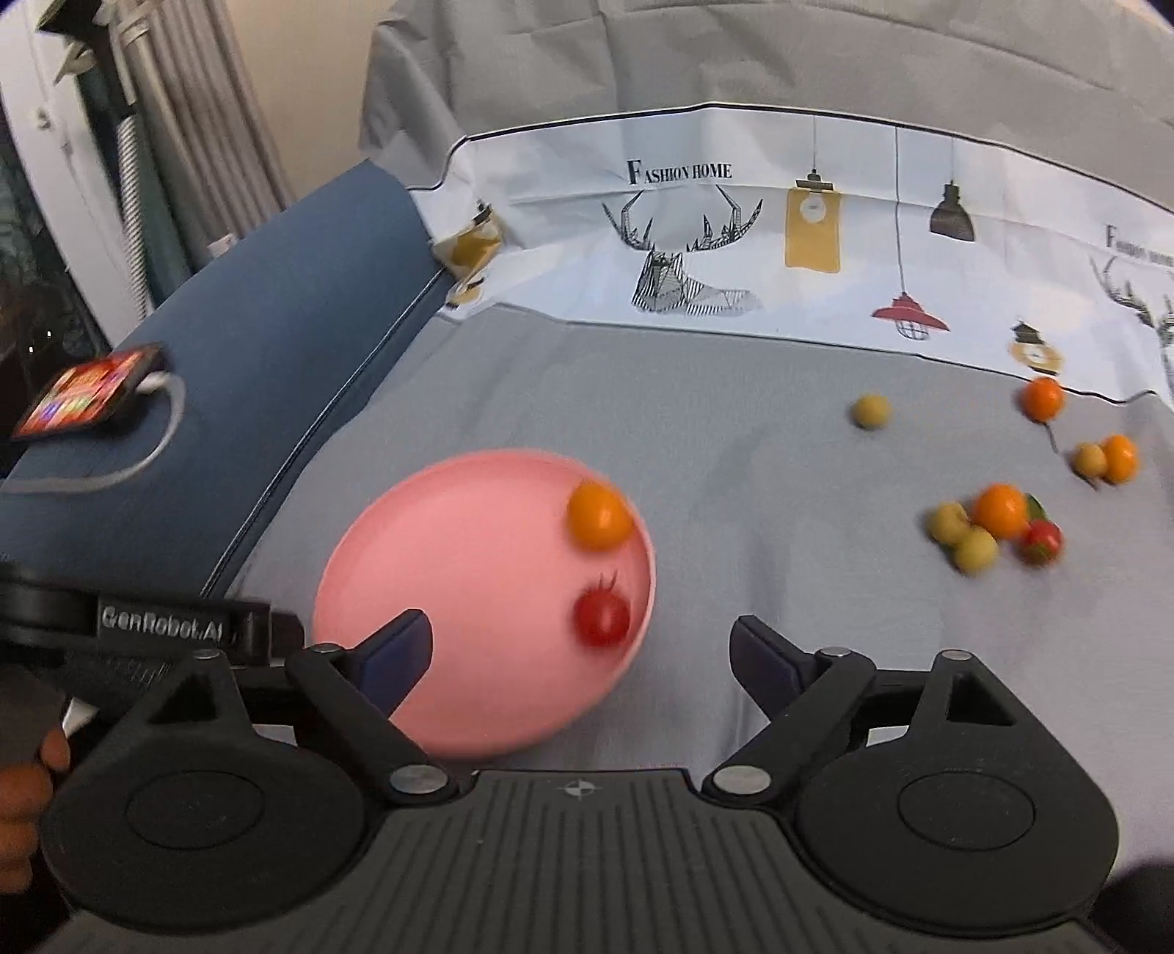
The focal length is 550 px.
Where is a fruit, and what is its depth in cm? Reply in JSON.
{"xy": [596, 511], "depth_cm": 31.6}
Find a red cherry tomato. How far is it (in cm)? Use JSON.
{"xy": [601, 610], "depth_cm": 28.0}
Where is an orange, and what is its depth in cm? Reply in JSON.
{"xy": [1000, 508], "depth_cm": 27.1}
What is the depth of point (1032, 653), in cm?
23.0
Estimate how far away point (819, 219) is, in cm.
50.5
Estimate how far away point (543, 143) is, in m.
0.532
